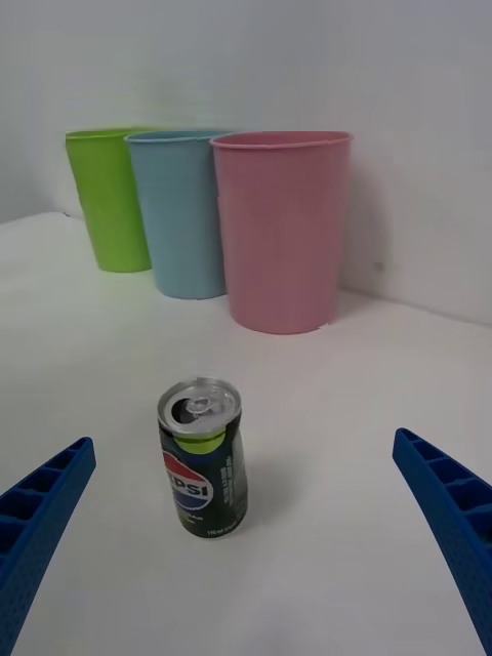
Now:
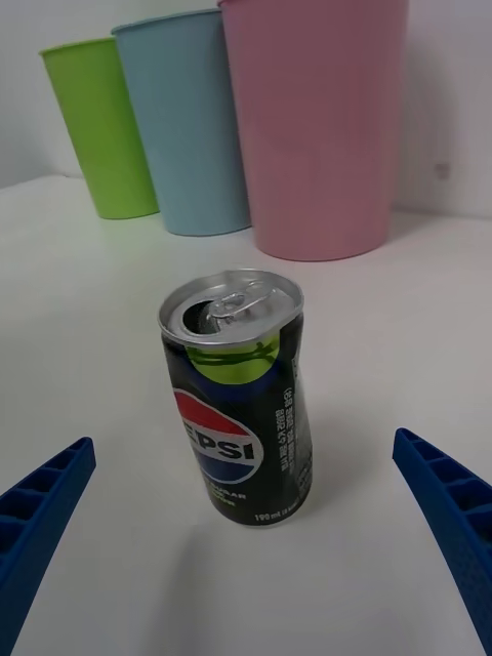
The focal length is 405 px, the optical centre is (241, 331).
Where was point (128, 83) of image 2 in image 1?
[136, 177]
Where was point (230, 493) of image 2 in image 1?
[191, 515]
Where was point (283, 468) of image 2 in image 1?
[225, 502]
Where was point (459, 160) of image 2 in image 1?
[392, 260]
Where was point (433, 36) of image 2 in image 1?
[372, 170]
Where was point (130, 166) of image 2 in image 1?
[130, 231]
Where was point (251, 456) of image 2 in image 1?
[206, 494]
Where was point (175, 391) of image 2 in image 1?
[163, 451]
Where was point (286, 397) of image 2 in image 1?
[227, 461]
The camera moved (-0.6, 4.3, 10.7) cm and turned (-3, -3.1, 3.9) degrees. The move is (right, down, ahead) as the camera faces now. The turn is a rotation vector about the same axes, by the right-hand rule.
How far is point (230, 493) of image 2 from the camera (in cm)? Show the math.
Same point in image 1: (191, 515)
Lens distortion: small
Corrected for the turn = (191, 515) rotated by (3, 3.1, -3.9) degrees = (226, 491)
Parallax in x = 226 − 230 = -4 px, too small to triangulate
Depth by eye ≈ 16.6 cm
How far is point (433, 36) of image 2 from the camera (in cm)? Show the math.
Same point in image 1: (372, 170)
Lens distortion: too large to triangulate
Depth by eye ≈ 38.6 cm
